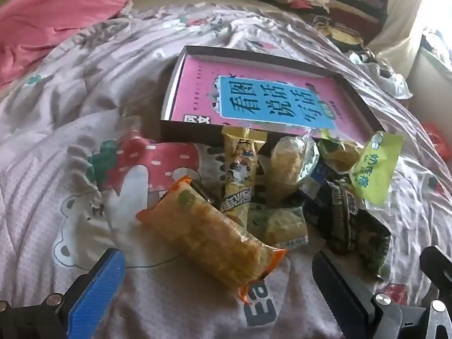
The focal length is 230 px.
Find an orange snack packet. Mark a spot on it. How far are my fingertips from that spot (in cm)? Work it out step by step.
Where the fingertips would meet: pixel (220, 245), depth: about 13.1 cm
Orange snack packet: pixel (211, 239), depth: about 14.7 cm
Ahead = object depth - fingertip depth = 14.7 - 13.1 = 1.6 cm
Right of the fingertips: about -0.6 cm
Down from the fingertips: about 0.1 cm
Distance = sqrt(ahead^2 + right^2 + down^2) = sqrt(1.6^2 + (-0.6)^2 + 0.1^2) = 1.7 cm
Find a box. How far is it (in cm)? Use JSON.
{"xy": [189, 131], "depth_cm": 21.2}
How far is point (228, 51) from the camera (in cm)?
34.8
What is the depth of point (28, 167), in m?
0.174
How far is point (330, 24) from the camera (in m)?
1.201
